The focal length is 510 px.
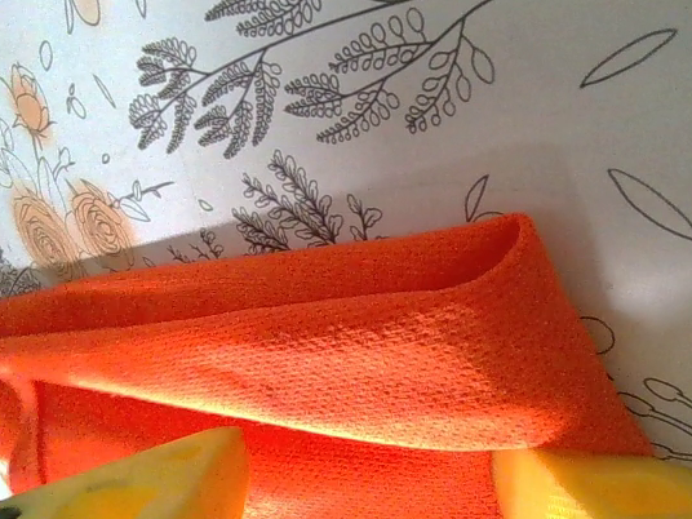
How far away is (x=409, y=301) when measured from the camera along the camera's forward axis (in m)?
0.082

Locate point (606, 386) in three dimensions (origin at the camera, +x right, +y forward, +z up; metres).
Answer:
(0.040, 0.075, -0.020)

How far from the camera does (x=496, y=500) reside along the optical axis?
99mm

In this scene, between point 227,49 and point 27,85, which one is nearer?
point 227,49

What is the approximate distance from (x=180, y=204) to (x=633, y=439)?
104 mm

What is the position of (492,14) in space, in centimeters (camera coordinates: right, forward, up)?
(1.9, 6.3, 3.1)

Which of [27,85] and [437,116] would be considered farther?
[27,85]

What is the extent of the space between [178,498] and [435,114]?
2.52 inches

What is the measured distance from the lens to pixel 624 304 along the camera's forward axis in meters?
0.070

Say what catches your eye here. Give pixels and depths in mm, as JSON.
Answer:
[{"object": "t-shirt", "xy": [381, 336], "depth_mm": 84}]

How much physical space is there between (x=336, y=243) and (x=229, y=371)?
3.4cm

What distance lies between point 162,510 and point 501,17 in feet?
0.250

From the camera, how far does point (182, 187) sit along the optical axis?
0.118m

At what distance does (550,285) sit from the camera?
73 mm

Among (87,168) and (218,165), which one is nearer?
(218,165)

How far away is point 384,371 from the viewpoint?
84 millimetres

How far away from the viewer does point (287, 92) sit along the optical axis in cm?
8.8

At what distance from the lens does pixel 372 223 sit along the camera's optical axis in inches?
3.56
